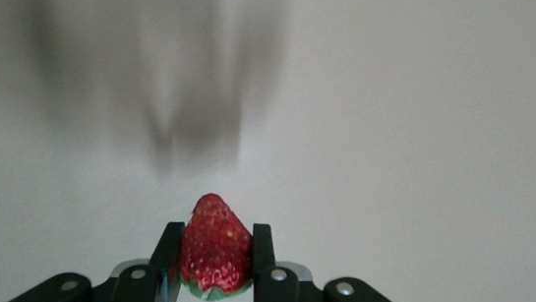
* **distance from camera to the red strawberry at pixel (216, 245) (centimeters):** 13.3
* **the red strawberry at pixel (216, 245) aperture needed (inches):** 1.0
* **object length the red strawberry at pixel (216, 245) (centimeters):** 4.0
